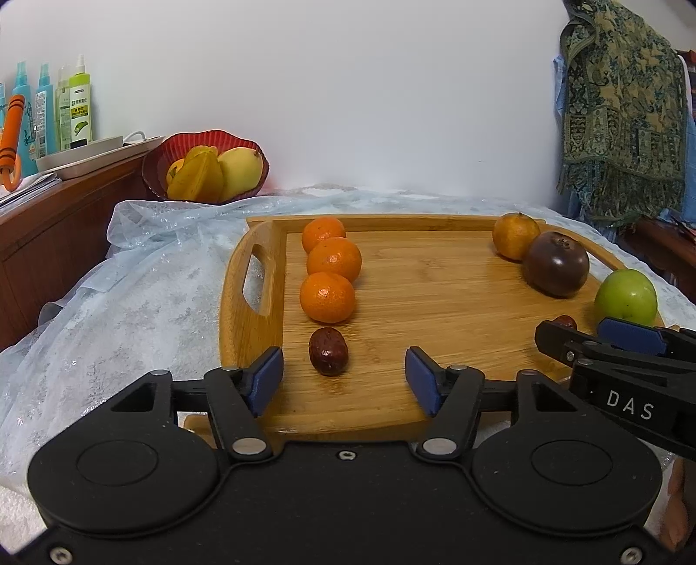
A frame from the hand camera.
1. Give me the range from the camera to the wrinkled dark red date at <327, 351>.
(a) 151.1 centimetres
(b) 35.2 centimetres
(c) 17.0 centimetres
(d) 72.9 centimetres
(c) 17.0 centimetres
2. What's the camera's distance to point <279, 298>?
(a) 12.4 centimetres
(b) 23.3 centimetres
(b) 23.3 centimetres
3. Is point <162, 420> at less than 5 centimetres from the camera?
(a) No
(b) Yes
(a) No
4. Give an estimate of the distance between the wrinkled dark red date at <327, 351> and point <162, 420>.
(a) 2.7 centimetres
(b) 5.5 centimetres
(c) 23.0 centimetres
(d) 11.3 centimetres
(d) 11.3 centimetres
